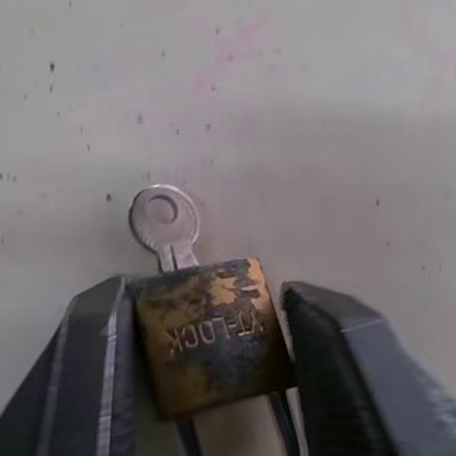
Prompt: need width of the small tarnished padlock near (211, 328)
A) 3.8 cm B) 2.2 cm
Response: B)

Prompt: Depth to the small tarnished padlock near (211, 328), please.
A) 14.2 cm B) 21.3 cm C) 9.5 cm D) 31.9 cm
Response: C)

